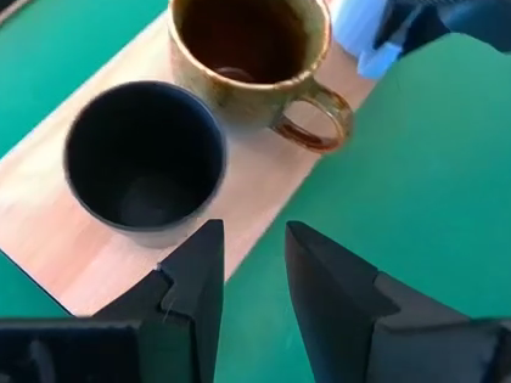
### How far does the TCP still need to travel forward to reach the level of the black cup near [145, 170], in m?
0.188 m.

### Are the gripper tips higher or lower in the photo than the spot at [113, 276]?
Higher.

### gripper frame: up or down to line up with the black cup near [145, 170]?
Down.

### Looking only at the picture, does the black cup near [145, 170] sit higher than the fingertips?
Yes.

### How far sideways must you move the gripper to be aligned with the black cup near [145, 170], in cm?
Left: 6.8 cm.

